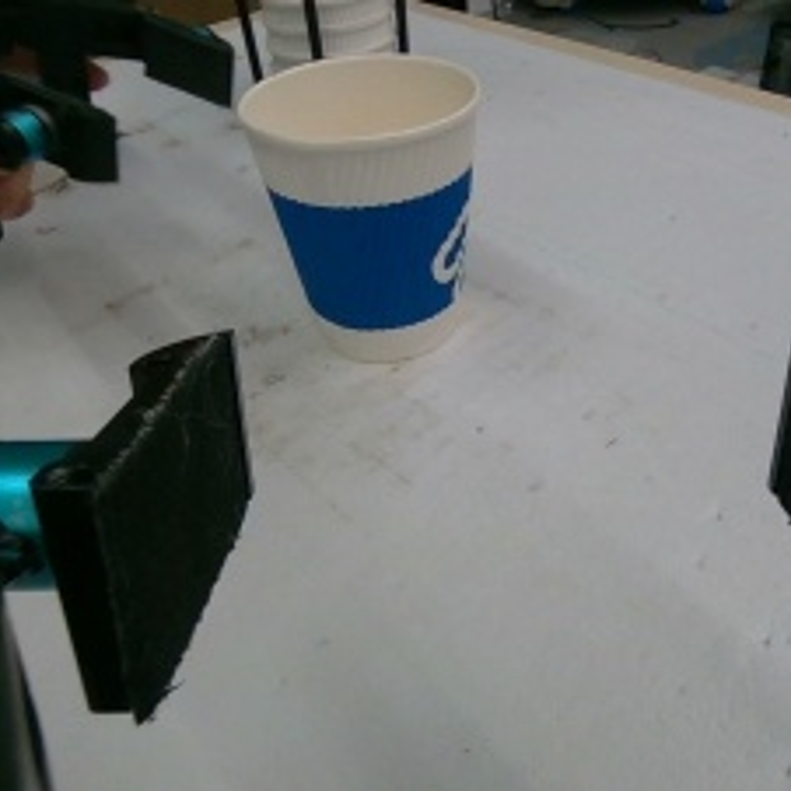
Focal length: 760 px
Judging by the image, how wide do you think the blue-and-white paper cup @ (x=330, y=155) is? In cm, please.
I'd say 6.4 cm.
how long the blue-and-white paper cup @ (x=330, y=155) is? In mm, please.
About 109 mm, I think.
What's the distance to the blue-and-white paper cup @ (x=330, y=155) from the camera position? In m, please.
Its depth is about 0.226 m.
